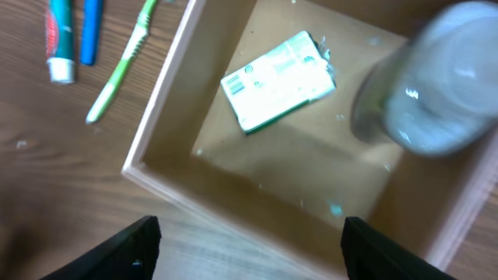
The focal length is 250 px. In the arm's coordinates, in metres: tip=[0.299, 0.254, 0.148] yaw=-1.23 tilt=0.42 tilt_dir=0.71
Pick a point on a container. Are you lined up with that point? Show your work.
Container: pixel (275, 183)
Where the gripper would land: (272, 169)
Error right in the image ≈ 0.003 m
Error up in the image ≈ -0.013 m
Image right, in the arm's axes = (cos(yaw), sin(yaw)) = (cos(-1.23), sin(-1.23)) = (0.334, -0.942)
Image up, in the arm's axes = (-sin(yaw), cos(yaw)) = (0.942, 0.334)
Move = error right × image right + error up × image up = 0.003 × (0.334, -0.942) + (-0.013) × (0.942, 0.334) = (-0.011, -0.007) m
Target = tip + move = (0.299, 0.254) + (-0.011, -0.007) = (0.288, 0.247) m
Distance to move = √((-0.011)² + (-0.007)²) = 0.013 m
Lined up (within 0.02 m)? 0.013 < 0.02, so yes
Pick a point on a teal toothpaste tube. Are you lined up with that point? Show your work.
Teal toothpaste tube: pixel (59, 34)
Where the gripper would land: (272, 169)
Error right in the image ≈ -0.227 m
Error up in the image ≈ 0.138 m
Image right, in the arm's axes = (cos(yaw), sin(yaw)) = (cos(-1.23), sin(-1.23)) = (0.334, -0.942)
Image up, in the arm's axes = (-sin(yaw), cos(yaw)) = (0.942, 0.334)
Move = error right × image right + error up × image up = -0.227 × (0.334, -0.942) + 0.138 × (0.942, 0.334) = (0.054, 0.260) m
Target = tip + move = (0.299, 0.254) + (0.054, 0.260) = (0.353, 0.514) m
Distance to move = √(0.054² + 0.260²) = 0.266 m
Lined up (within 0.02 m)? 0.266 ≥ 0.02, so no
